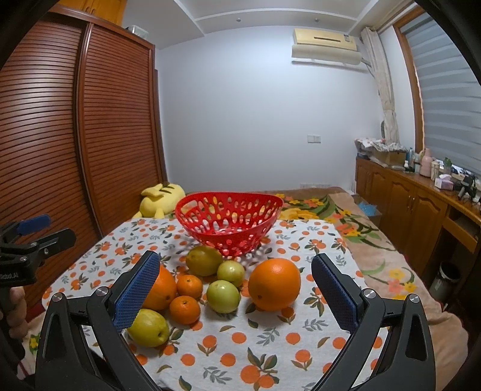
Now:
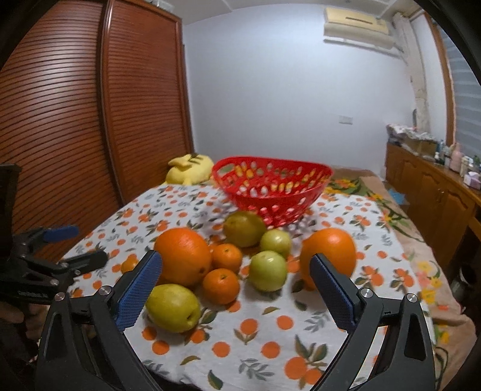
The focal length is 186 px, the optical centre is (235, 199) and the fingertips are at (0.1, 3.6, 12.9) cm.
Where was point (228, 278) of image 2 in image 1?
[188, 303]
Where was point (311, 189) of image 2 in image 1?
[266, 221]
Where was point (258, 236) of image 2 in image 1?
[215, 267]
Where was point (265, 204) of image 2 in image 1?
[220, 240]
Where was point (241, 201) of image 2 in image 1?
[200, 237]
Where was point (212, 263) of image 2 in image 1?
[177, 291]
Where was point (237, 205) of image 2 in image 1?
[198, 240]
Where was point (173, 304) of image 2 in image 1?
[145, 324]
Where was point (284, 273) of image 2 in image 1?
[237, 298]
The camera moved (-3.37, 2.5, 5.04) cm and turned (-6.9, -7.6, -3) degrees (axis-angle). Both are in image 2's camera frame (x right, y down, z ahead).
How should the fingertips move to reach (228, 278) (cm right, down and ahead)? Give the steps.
In image 1: (188, 303)
Lens distortion: too large to triangulate
Estimated depth ~ 20.6 cm
Right of the camera ~ -0.9 cm
Down from the camera ~ 9.3 cm
From the fingertips = (right, down, depth) - fingertips = (-0.9, 9.3, 20.6) - (0.1, 3.6, 12.9) = (-1.0, 5.7, 7.7) cm
Would the fingertips close on that exact spot? no
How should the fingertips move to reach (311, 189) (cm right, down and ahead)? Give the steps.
In image 1: (266, 221)
Lens distortion: too large to triangulate
Estimated depth ~ 27.2 cm
Right of the camera ~ 11.7 cm
Down from the camera ~ -1.5 cm
From the fingertips = (right, down, depth) - fingertips = (11.7, -1.5, 27.2) - (0.1, 3.6, 12.9) = (11.6, -5.1, 14.3) cm
Would the fingertips close on that exact spot? no
